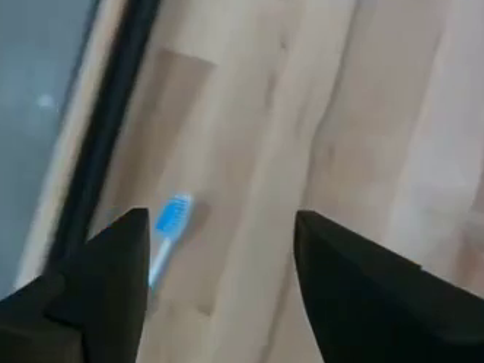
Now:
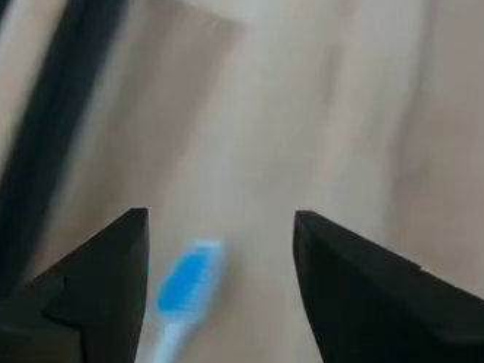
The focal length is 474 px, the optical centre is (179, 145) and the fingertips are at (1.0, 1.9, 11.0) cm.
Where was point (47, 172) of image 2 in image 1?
[101, 160]
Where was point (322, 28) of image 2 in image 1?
[268, 59]
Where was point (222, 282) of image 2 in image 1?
[192, 217]
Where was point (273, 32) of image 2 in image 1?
[233, 67]
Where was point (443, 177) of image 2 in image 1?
[348, 157]
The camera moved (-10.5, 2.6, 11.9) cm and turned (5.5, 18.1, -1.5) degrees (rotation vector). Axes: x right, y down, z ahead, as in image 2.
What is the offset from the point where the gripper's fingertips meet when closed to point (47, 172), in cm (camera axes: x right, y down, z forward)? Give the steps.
In image 1: (101, 160)
Lens distortion: small
Without the rotation = (101, 160) rotated by (-5.5, -18.1, 1.5) degrees = (-70, 206)
Disparity in x = -70 - 47 = -117 px
Pixels from centre = -70 - 179 = -249 px
Depth = (focal length * move right - pixels from centre * move ahead) / disparity = (474 * (-10.5) - (-249) * 11.9) / (-117) = (-4977 - (-2963.1)) / (-117) = -2013.9 / (-117) = 17.2 cm
Right of the camera = (x - centre x) * depth / focal length = (47 - 179) * 17.2 / 474 = -4.8 cm
Down from the camera = (y - centre y) * depth / focal length = (172 - 145) * 17.2 / 474 = 1.0 cm
From the fingertips = (right, down, depth) - fingertips = (-4.8, 1.0, 17.2) - (1.0, 1.9, 11.0) = (-5.8, -0.9, 6.2) cm
If I closed now, would that point be between the fingertips? no
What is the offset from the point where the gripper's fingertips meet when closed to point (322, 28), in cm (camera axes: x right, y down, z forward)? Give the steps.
In image 1: (268, 59)
Lens distortion: small
Without the rotation = (268, 59) rotated by (-5.5, -18.1, 1.5) degrees = (118, 107)
Disparity in x = 118 - 322 = -204 px
Pixels from centre = 118 - 179 = -61 px
Depth = (focal length * move right - pixels from centre * move ahead) / disparity = (474 * (-10.5) - (-61) * 11.9) / (-204) = (-4977 - (-725.9)) / (-204) = -4251.1 / (-204) = 20.8 cm
Right of the camera = (x - centre x) * depth / focal length = (322 - 179) * 20.8 / 474 = 6.3 cm
Down from the camera = (y - centre y) * depth / focal length = (28 - 145) * 20.8 / 474 = -5.1 cm
From the fingertips = (right, down, depth) - fingertips = (6.3, -5.1, 20.8) - (1.0, 1.9, 11.0) = (5.3, -7.0, 9.8) cm
If I closed now, would that point be between the fingertips? no
